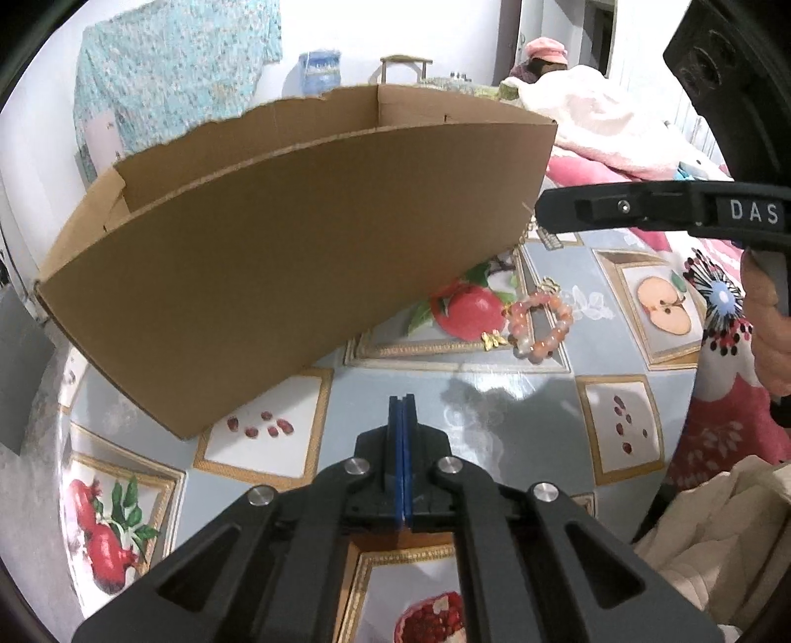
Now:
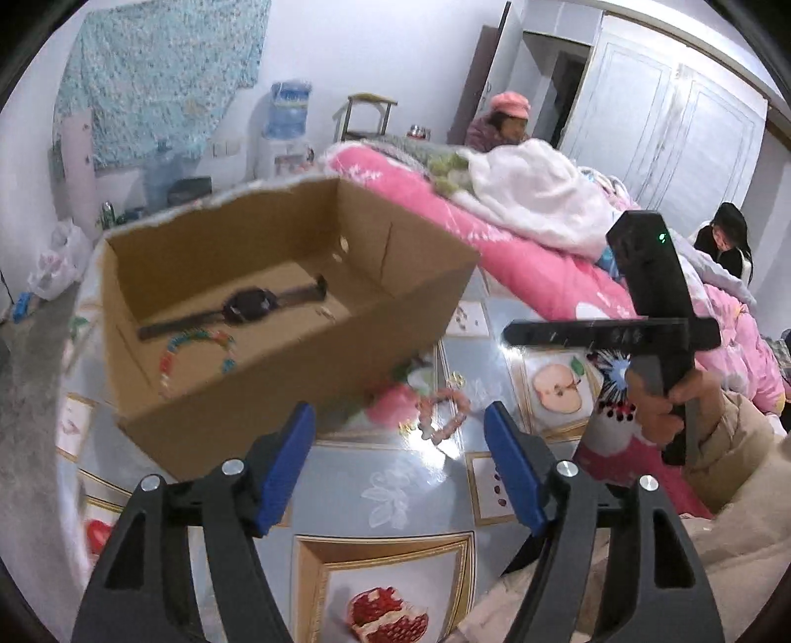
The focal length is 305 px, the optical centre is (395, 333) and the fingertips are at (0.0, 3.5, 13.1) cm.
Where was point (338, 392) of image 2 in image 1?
[396, 298]
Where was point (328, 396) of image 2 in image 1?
[382, 302]
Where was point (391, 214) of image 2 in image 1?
[443, 104]
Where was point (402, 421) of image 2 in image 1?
[486, 332]
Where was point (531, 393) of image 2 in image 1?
[637, 307]
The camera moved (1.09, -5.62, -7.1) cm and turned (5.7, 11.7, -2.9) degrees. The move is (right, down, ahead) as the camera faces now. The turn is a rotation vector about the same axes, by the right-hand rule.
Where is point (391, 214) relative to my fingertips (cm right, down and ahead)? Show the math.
Same point in image 1: (443, 104)
Lens distortion: too large to triangulate
Estimated depth ≈ 31.7 cm
Right of the camera ≈ -0.5 cm
Down from the camera ≈ -13.0 cm
From the fingertips = (right, down, depth) - fingertips = (-0.5, -13.0, 31.7) - (0.0, 3.5, 13.1) = (-0.5, -16.5, 18.6) cm
Between the fingers? no
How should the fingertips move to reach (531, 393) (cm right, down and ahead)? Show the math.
Same point in image 1: (637, 307)
Lens distortion: too large to triangulate
Estimated depth ≈ 30.3 cm
Right of the camera ≈ 14.7 cm
Down from the camera ≈ 6.6 cm
From the fingertips = (right, down, depth) - fingertips = (14.7, 6.6, 30.3) - (0.0, 3.5, 13.1) = (14.7, 3.1, 17.2) cm
Between the fingers? no
